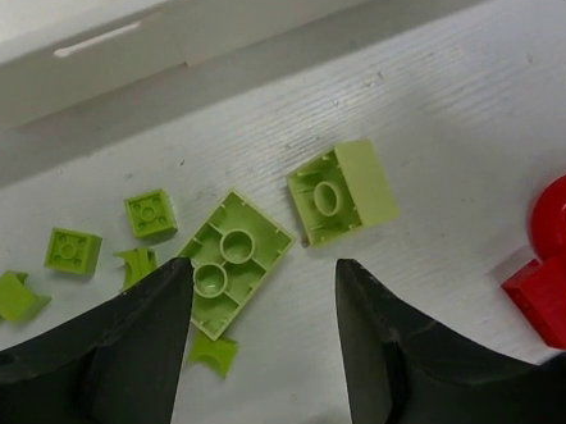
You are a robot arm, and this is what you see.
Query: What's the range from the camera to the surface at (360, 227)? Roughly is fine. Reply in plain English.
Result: 17 cm from the camera.
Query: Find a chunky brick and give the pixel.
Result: (341, 192)
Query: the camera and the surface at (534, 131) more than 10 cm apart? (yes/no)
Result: Yes.
